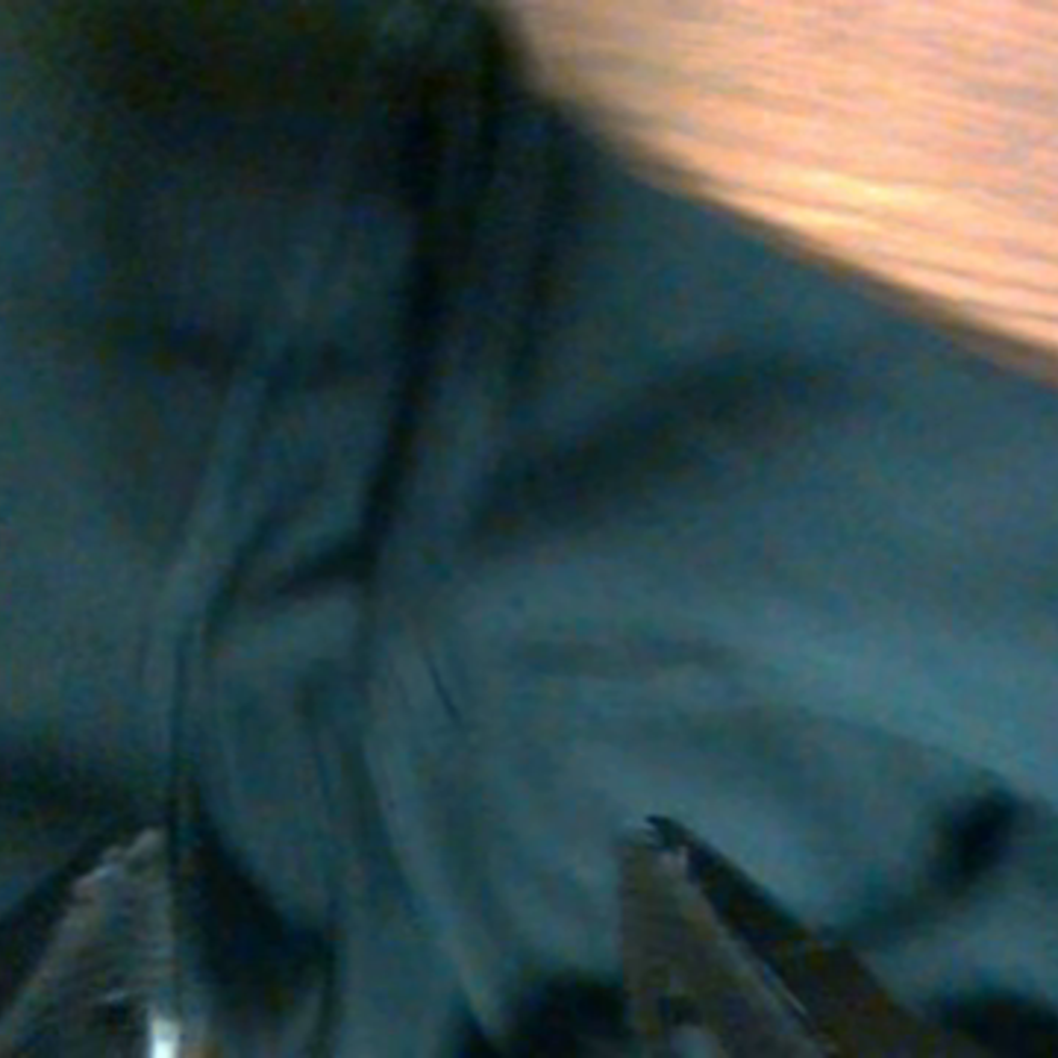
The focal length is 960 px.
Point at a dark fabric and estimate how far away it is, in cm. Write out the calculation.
Pixel: (418, 524)
Edges: (543, 995), (546, 108)
Size in the image = √((546 - 543)² + (995 - 108)²) = 887 px
Real size ≈ 16.4 cm
Distance = focal length · real size / size in the image = 960 · 16.4 / 887 = 17.7 cm
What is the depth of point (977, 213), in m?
0.171
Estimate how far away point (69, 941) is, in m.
0.068
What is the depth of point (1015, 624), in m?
0.188
